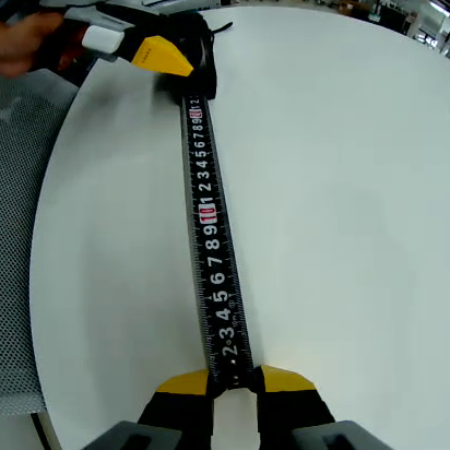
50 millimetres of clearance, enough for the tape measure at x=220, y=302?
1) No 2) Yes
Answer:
2
